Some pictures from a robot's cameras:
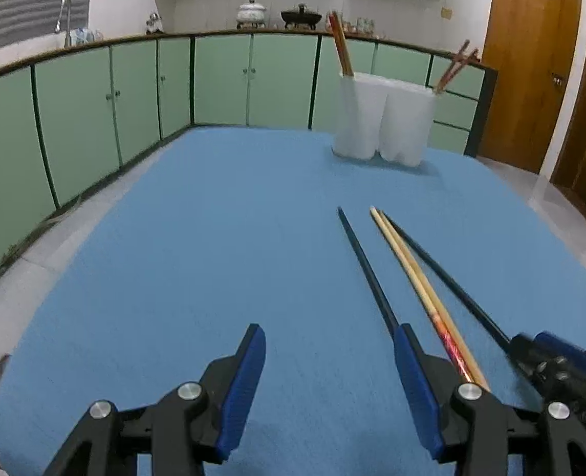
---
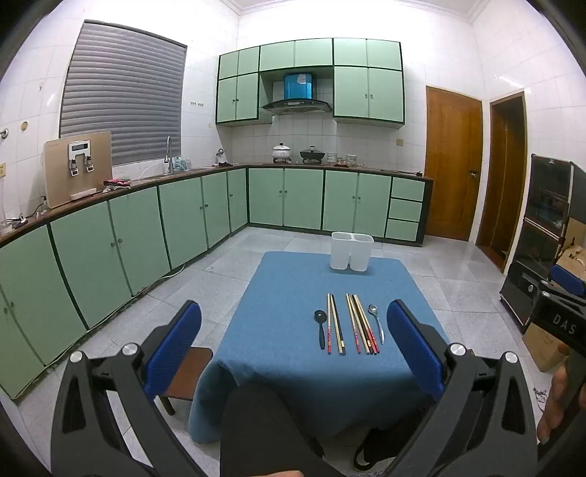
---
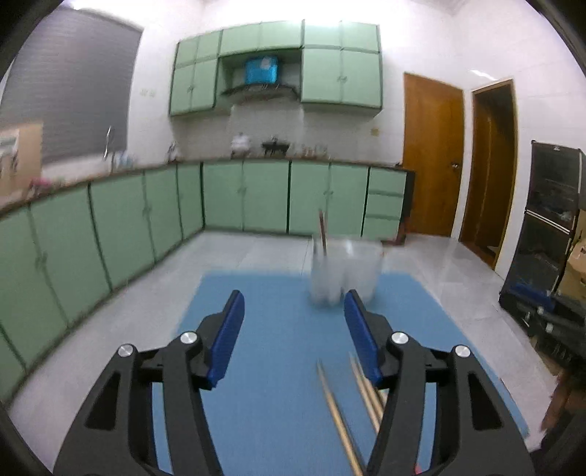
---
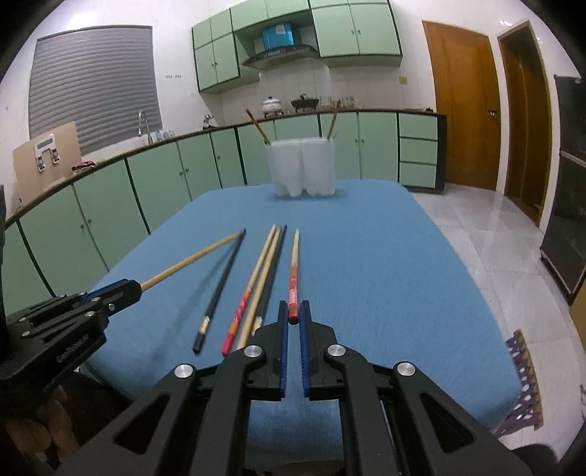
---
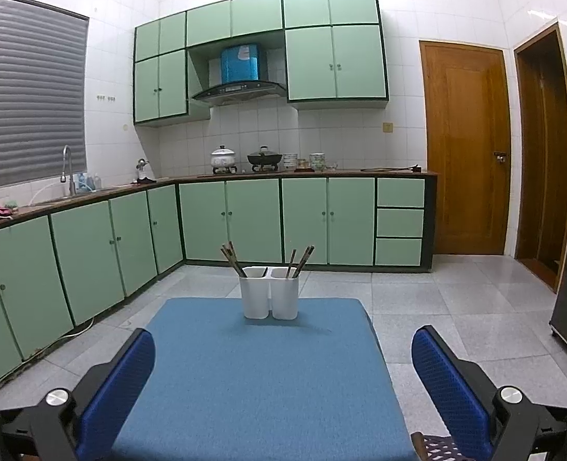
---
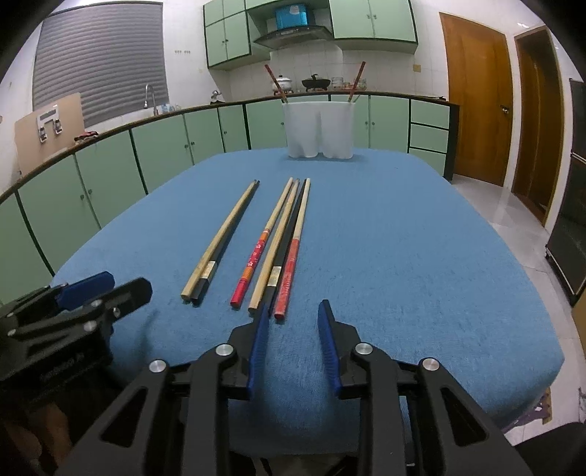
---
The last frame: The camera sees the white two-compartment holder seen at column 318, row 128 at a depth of 41 cm.
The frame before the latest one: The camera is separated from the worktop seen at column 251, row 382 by 56 cm.
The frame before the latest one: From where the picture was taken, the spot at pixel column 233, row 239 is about 267 cm away.
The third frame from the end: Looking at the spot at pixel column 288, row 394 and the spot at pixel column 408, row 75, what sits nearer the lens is the spot at pixel column 288, row 394.
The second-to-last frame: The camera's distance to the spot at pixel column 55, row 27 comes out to 160 cm.
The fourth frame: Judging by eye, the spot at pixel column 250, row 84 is 230 cm from the camera.
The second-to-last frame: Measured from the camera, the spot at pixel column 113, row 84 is 242 cm away.
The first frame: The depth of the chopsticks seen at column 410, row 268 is 24 cm.
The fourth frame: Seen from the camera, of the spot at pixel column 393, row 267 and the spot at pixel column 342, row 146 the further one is the spot at pixel column 342, row 146.
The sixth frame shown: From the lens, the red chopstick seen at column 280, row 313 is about 13 cm away.
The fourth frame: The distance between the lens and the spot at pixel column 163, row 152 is 140 cm.
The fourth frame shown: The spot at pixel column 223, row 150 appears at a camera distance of 206 cm.
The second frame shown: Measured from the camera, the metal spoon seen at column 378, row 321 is 55 cm away.
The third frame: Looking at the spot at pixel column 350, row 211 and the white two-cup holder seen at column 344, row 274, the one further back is the spot at pixel column 350, row 211.
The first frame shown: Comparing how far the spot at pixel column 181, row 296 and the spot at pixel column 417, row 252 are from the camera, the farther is the spot at pixel column 417, row 252.
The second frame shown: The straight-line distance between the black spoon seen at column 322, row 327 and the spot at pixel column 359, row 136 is 266 cm.
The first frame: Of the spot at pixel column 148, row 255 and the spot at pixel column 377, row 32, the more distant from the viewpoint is the spot at pixel column 377, row 32.
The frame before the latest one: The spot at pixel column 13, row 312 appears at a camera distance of 112 cm.
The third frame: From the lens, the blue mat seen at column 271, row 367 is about 31 cm away.
